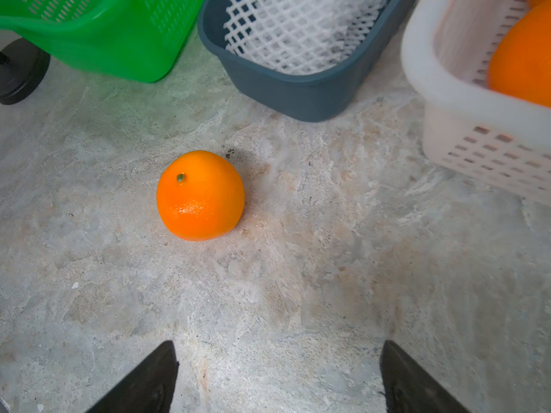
| the spot at (258,128) behind the spot at (418,218) (depth) (millimeters) | 66 |
| the spot at (524,300) distance from viewpoint (millimeters) | 160 |
| nearest pick (the spot at (427,198), the spot at (496,184)) | spot at (496,184) |
| the spot at (255,314) camera distance (millimeters) | 201 |
| distance between the spot at (496,184) and the spot at (255,314) (millimeters) | 207 |
| the spot at (449,350) depth estimate (millimeters) | 161 |
